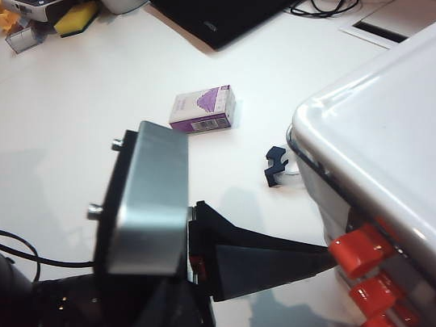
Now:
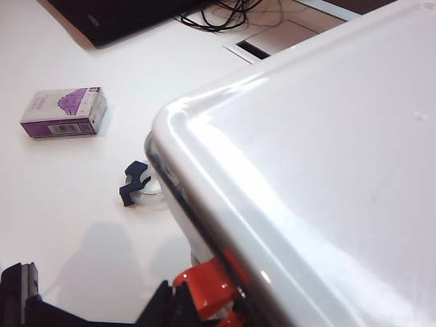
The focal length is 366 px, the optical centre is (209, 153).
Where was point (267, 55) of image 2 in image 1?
[388, 31]
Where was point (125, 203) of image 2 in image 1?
[270, 183]
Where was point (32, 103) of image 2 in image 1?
[176, 105]
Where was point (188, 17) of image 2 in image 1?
[297, 7]
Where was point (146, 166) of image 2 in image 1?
[284, 150]
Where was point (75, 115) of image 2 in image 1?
[213, 111]
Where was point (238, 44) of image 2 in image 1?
[355, 25]
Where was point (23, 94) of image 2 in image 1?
[161, 100]
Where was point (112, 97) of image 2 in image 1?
[239, 93]
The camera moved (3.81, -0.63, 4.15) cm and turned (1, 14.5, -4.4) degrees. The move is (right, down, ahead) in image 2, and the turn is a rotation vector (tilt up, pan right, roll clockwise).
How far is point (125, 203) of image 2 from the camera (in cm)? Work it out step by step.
Same point in image 1: (270, 183)
Lens distortion: small
With the camera's turn undone = (270, 183) rotated by (-1, -14.5, 4.4) degrees = (174, 190)
Parallax in x = 174 − 125 = 49 px
Pixels from centre = 174 − 209 = -35 px
Depth = (focal length × move right − pixels from centre × move ahead) ÷ parallax = (366 × 3.81 − (-35) × 4.15) ÷ 49 = (1394.46 − (-145.25)) ÷ 49 = 1539.71 ÷ 49 = 31.4 cm
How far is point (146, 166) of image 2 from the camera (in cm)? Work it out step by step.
Same point in image 1: (284, 150)
Lens distortion: small
With the camera's turn undone = (284, 150) rotated by (-1, -14.5, 4.4) degrees = (190, 159)
Parallax in x = 190 − 146 = 44 px
Pixels from centre = 190 − 209 = -19 px
Depth = (focal length × move right − pixels from centre × move ahead) ÷ parallax = (366 × 3.81 − (-19) × 4.15) ÷ 44 = (1394.46 − (-78.85)) ÷ 44 = 1473.31 ÷ 44 = 33.5 cm
